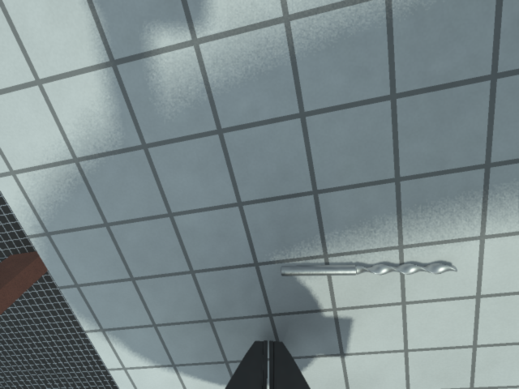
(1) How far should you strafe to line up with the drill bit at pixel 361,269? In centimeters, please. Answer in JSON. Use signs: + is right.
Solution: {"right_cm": 3.3}
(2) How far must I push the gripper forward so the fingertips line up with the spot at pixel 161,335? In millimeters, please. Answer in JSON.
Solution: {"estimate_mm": 6}
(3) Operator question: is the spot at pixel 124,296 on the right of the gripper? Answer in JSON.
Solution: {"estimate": false}
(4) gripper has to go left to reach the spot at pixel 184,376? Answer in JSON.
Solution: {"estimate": true}
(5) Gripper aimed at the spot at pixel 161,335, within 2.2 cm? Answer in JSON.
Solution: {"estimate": false}
